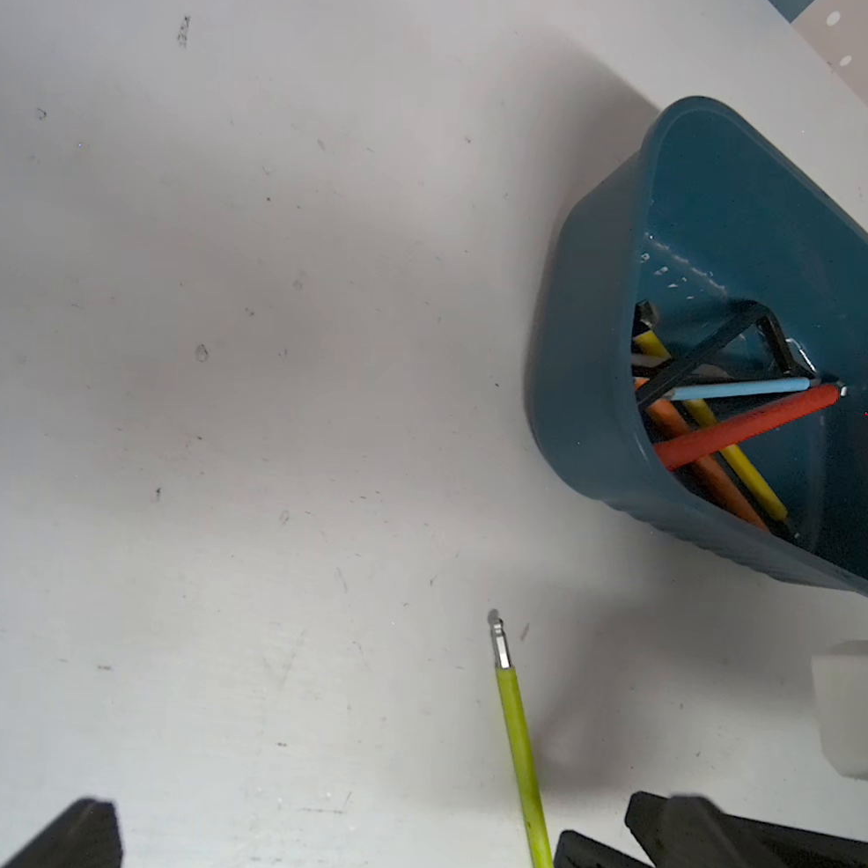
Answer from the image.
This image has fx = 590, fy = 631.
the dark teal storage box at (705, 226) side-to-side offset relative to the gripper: 0.153 m right
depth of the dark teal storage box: 0.290 m
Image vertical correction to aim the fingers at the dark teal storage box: up
